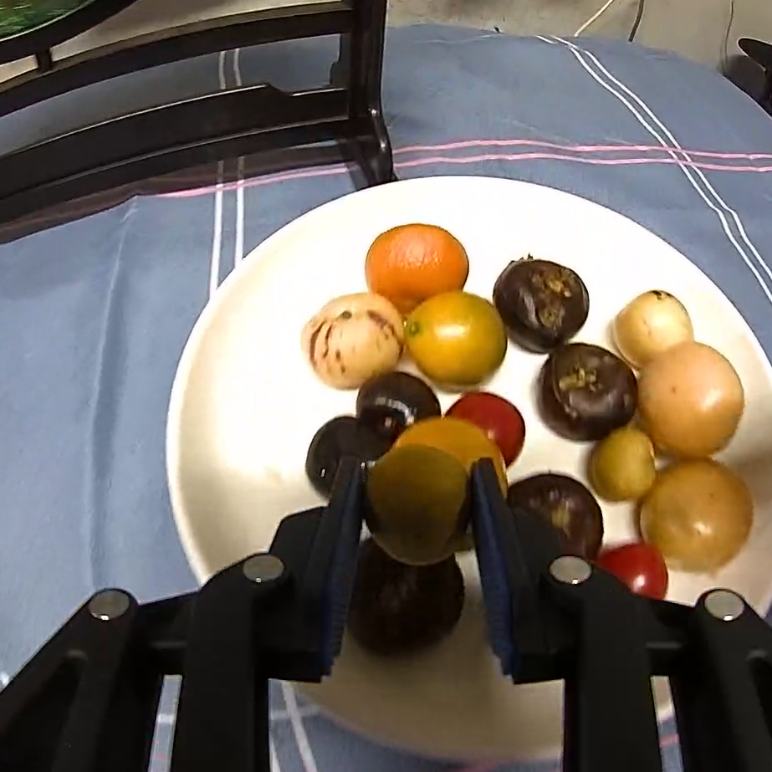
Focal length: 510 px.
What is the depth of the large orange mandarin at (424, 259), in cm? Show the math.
Physical size ≈ 4.2 cm
Edge pixels: (368, 285), (460, 243)
Size in pixels = √((460 − 368)² + (285 − 243)²) = 101 px
Depth = focal length × physical size ÷ size in pixels = 510 × 4.2 ÷ 101 = 21.2 cm
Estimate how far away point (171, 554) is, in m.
0.166
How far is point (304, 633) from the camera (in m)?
0.068
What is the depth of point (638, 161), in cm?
31.2
